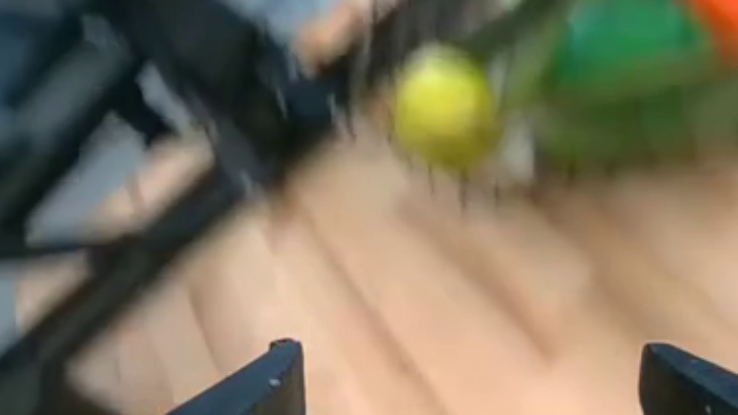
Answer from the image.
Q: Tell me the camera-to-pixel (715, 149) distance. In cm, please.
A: about 41.4 centimetres
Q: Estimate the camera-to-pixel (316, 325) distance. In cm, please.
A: about 50.7 centimetres
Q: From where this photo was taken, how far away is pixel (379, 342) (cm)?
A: about 46.6 centimetres
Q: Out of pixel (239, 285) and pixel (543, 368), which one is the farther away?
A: pixel (239, 285)
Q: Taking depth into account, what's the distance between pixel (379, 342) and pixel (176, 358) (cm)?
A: about 20.7 centimetres
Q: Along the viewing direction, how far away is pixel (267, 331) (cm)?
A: about 53.2 centimetres
